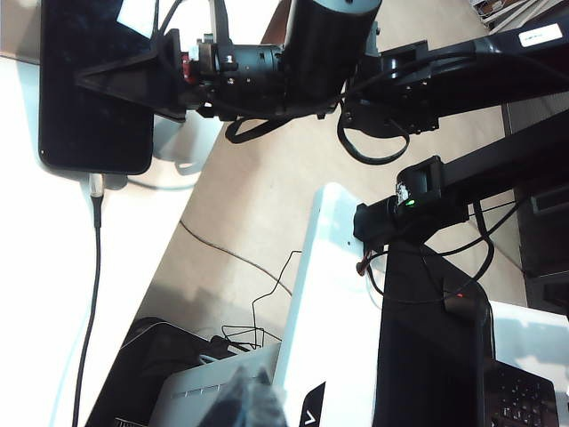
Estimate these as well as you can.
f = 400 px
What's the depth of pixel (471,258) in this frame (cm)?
Around 242.2cm.
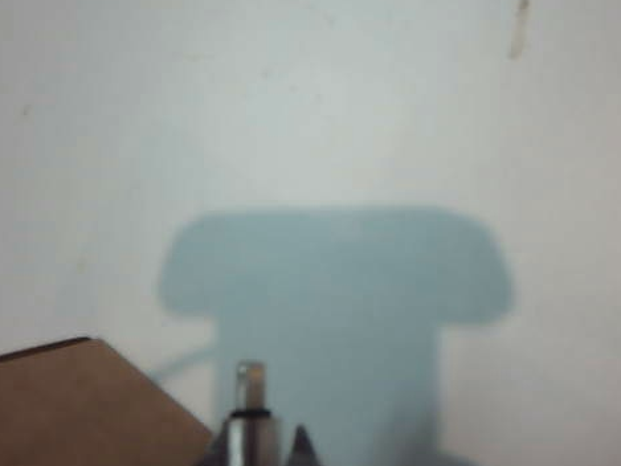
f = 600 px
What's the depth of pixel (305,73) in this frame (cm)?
Around 14.8cm.
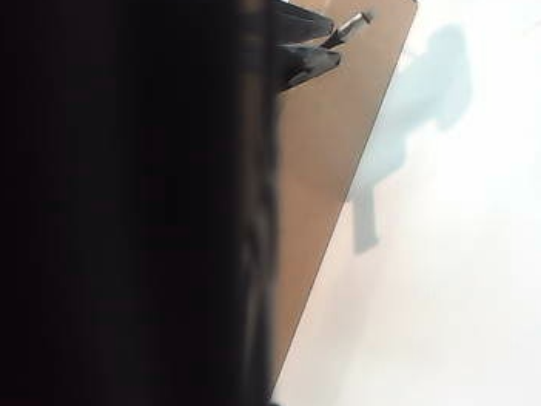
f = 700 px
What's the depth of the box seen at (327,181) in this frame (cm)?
Around 44.9cm.
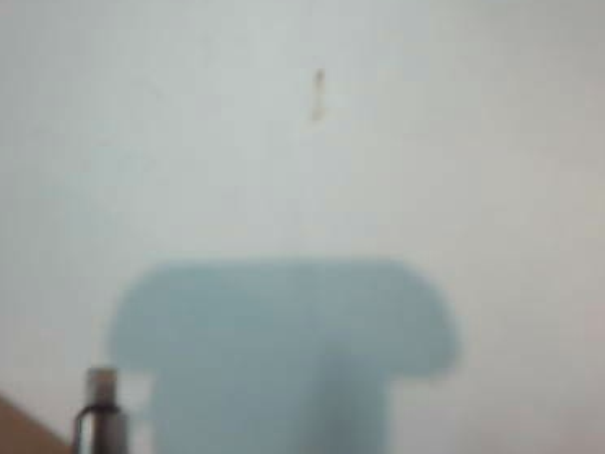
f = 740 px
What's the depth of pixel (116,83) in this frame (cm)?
Around 20.5cm.
